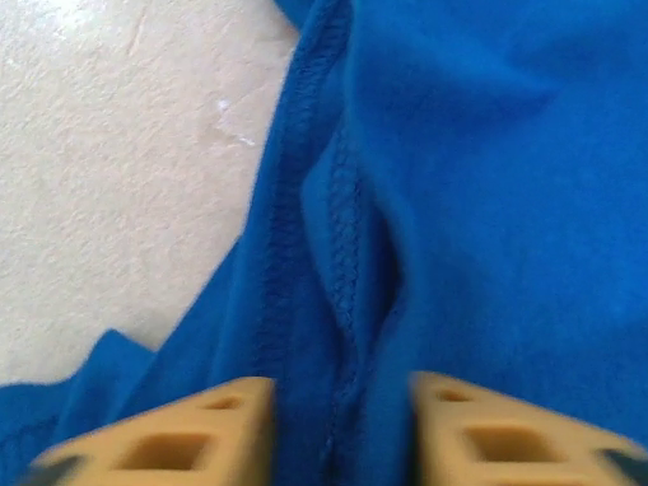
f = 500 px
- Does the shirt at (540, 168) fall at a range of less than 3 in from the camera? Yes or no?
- No
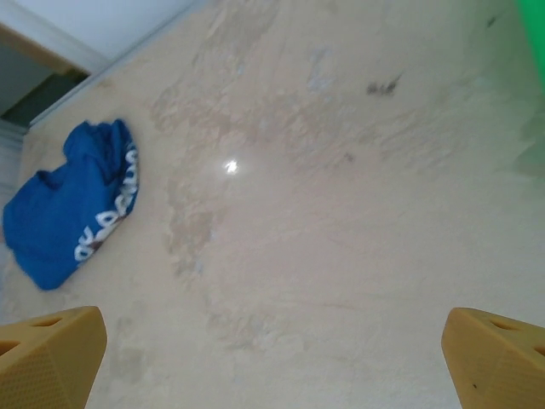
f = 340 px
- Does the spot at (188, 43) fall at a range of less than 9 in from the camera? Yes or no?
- No
